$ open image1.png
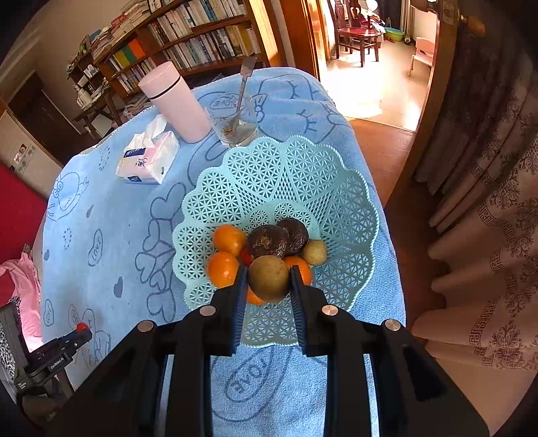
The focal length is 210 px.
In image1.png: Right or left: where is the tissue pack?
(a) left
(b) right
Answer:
a
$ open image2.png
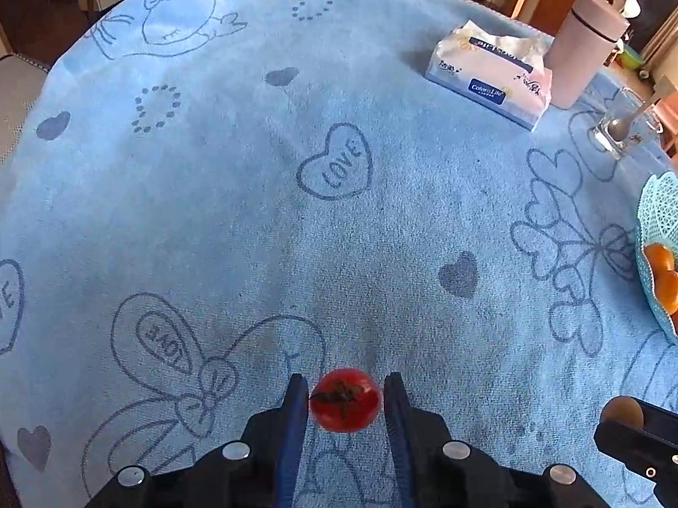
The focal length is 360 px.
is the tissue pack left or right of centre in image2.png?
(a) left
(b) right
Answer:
b
